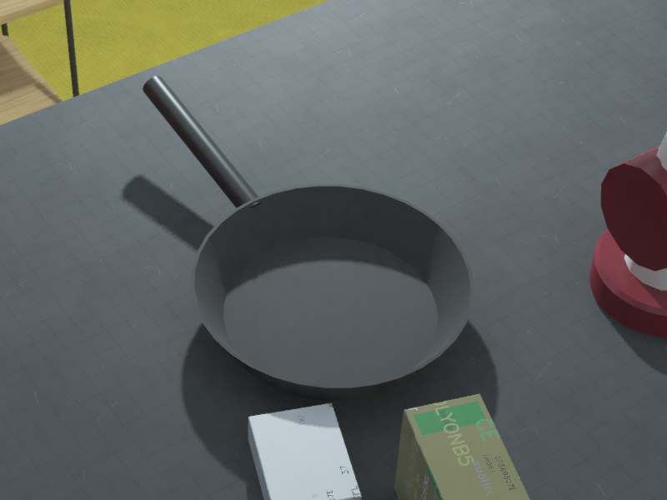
The pan near (x=322, y=278) lies at roughly 1.35 m from the camera.
The estimated depth of pixel (x=626, y=205) from the camera is 1.27 m.
The camera sees pixel (x=478, y=197) at a depth of 1.44 m.
Relative to the camera, pixel (x=411, y=246) sits at a depth of 1.36 m.
The z-distance from the camera to pixel (x=408, y=299) is 1.33 m.
The direct distance between pixel (x=0, y=208) and the pan near (x=322, y=278) works out to 0.31 m.
The distance between the camera and pixel (x=642, y=452) comes out to 1.23 m.
